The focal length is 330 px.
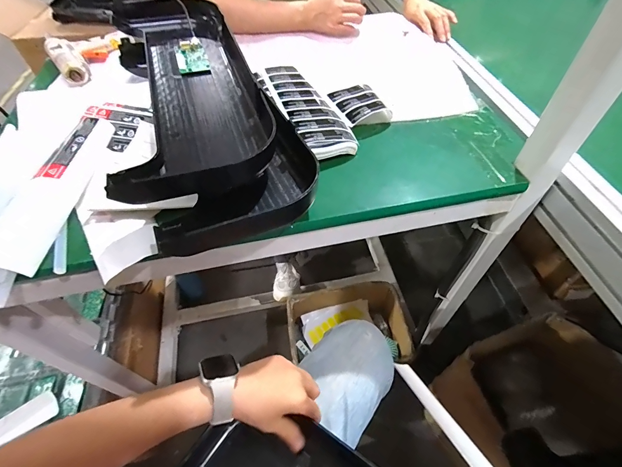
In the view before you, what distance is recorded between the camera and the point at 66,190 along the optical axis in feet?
1.377

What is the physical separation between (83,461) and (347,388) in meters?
0.310

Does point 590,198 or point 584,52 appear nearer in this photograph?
point 584,52

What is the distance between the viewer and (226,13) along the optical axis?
69.6 centimetres

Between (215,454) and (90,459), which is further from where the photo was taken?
(215,454)

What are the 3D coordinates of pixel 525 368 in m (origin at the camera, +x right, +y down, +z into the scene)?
(0.581, 0.365, 0.884)

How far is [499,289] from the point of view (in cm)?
109.3

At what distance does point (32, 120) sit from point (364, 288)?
0.879 metres

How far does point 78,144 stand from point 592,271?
0.707 meters

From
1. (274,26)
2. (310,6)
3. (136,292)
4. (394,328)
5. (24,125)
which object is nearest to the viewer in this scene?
(24,125)

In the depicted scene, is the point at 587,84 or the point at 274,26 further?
the point at 274,26

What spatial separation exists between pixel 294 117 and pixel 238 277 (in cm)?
130.3

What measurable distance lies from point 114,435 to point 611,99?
60.1cm

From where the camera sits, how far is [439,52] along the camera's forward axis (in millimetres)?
631

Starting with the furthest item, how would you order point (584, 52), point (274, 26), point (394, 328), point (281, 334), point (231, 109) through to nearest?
point (281, 334) > point (394, 328) > point (274, 26) > point (231, 109) > point (584, 52)

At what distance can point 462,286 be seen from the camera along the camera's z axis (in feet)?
2.138

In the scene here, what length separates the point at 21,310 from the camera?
0.496m

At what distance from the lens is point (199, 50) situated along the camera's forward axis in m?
0.556

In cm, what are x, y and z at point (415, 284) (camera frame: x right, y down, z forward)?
(37.6, 18.2, 117.6)

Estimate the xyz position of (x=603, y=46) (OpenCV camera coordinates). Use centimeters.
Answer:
(27.4, -17.5, 30.5)

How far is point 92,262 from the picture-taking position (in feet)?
1.233

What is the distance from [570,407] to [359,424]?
2.166 feet

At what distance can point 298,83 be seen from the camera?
0.537 meters
